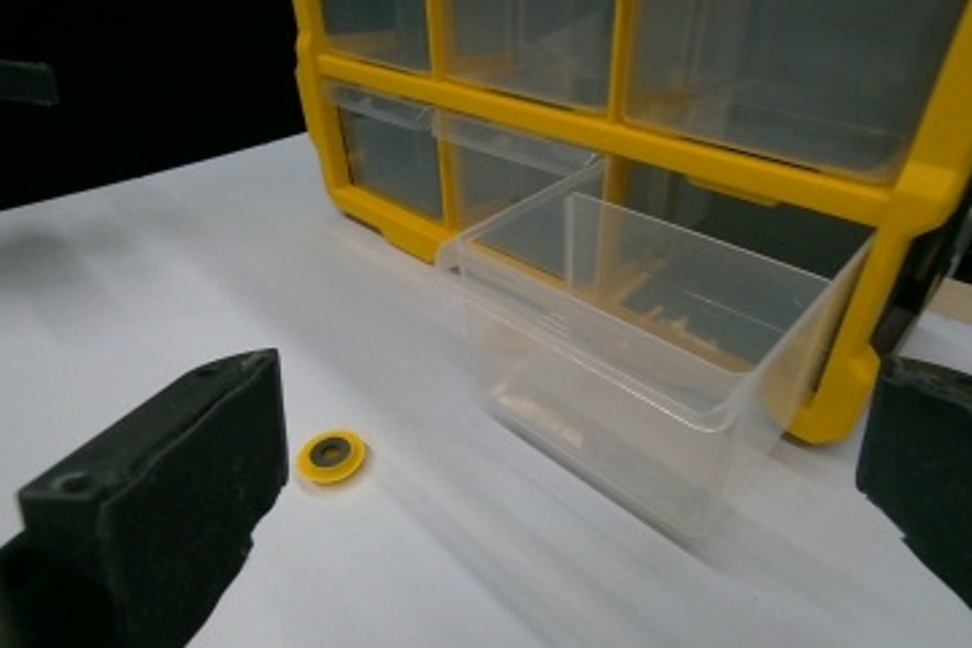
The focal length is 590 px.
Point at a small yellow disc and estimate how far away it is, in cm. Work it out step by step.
Position in the image: (333, 454)
Endpoints: (302, 471), (363, 441)
Apparent size = √((363 - 302)² + (471 - 441)²) = 68 px
True size ≈ 2.8 cm
Depth = focal length · true size / apparent size = 590 · 2.8 / 68 = 24.3 cm
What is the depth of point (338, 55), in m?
0.390
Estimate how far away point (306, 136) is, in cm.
63.2
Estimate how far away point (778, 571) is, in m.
0.217
